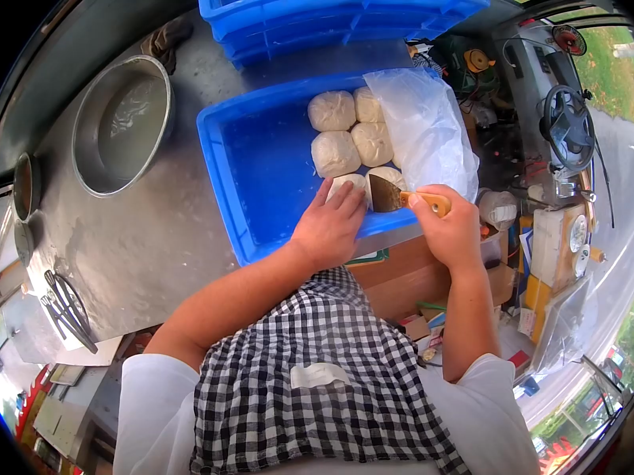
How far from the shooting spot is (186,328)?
0.24 meters

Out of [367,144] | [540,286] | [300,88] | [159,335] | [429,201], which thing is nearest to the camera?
[159,335]

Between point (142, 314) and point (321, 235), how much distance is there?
0.53m

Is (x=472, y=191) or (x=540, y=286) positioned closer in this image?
(x=472, y=191)

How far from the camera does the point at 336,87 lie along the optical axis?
386 millimetres

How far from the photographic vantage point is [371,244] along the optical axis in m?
0.67

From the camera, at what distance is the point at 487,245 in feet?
4.35

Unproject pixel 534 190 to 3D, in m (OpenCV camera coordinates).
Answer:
(1.095, -0.262, 0.855)

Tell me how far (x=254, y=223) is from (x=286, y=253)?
0.486 ft

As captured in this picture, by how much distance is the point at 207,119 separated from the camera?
13.29 inches

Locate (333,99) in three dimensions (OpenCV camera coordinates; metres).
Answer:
(0.025, -0.245, 0.382)

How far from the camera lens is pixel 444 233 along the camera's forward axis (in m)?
0.27

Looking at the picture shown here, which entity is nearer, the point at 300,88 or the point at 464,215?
the point at 464,215

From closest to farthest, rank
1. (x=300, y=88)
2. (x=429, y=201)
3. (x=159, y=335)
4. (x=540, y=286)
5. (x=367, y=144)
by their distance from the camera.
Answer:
(x=159, y=335) < (x=429, y=201) < (x=300, y=88) < (x=367, y=144) < (x=540, y=286)

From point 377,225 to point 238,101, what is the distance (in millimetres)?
319

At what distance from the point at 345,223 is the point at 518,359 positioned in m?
1.87

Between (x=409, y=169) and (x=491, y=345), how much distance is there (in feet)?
1.07

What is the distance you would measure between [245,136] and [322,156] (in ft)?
0.49

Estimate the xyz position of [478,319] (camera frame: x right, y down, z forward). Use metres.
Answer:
(0.221, 0.112, 0.269)

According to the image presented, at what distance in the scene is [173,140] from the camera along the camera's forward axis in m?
0.41

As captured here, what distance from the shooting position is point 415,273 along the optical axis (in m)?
1.45

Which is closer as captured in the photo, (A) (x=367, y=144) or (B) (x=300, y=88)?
(B) (x=300, y=88)

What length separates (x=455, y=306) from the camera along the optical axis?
0.947ft
